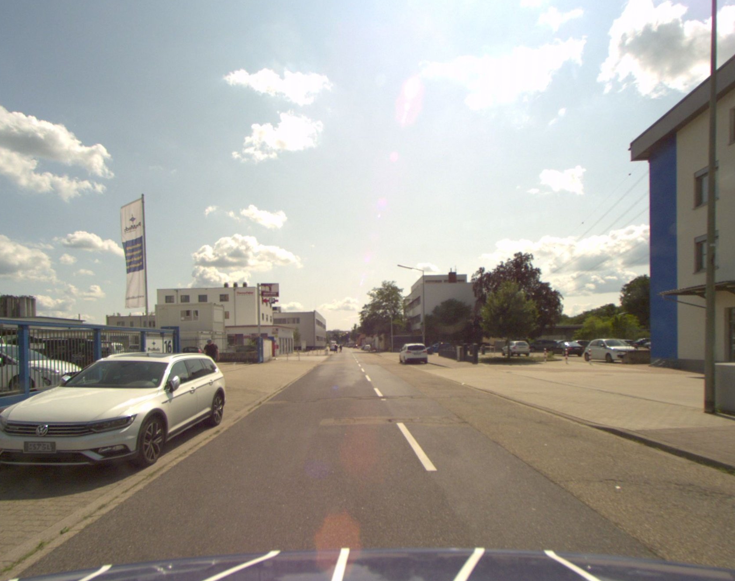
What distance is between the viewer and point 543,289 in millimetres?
57923

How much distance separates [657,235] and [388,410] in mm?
21088

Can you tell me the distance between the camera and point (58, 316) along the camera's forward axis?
205 ft

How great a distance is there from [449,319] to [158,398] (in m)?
65.7

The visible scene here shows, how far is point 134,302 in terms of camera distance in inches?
583

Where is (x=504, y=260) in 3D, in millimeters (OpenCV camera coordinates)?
(20984, -4213, 64549)

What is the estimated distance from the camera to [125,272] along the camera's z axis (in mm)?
15315

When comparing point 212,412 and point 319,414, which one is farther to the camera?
point 319,414

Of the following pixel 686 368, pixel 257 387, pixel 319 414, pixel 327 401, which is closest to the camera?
pixel 319 414

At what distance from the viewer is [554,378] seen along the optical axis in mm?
15779

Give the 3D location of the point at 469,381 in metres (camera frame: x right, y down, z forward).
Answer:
(4.02, 3.67, 15.75)

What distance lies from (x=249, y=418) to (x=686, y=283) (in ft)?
71.4

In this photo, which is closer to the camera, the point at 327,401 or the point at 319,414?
the point at 319,414

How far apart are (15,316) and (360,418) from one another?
7420 cm

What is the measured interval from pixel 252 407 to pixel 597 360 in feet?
74.5

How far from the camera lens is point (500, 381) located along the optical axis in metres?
15.5

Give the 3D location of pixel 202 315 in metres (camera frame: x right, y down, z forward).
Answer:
(-15.65, 2.45, 36.74)

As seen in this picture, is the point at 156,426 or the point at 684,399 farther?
the point at 684,399

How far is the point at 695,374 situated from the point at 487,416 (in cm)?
1296

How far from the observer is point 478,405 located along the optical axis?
31.7ft

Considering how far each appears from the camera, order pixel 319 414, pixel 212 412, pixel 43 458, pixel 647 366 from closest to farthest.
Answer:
pixel 43 458 → pixel 212 412 → pixel 319 414 → pixel 647 366

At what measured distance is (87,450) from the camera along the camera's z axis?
4.24m

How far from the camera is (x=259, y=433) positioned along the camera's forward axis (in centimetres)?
737
